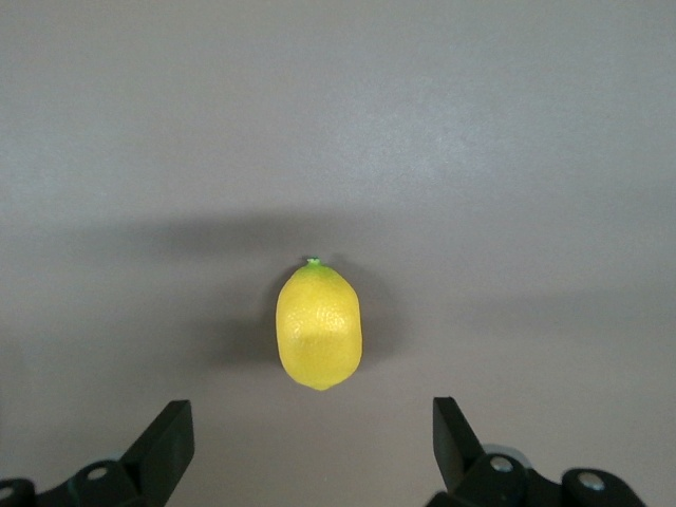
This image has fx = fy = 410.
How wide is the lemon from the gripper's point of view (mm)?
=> 59 millimetres
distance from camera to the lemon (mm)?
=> 265 millimetres
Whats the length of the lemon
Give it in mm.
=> 94 millimetres
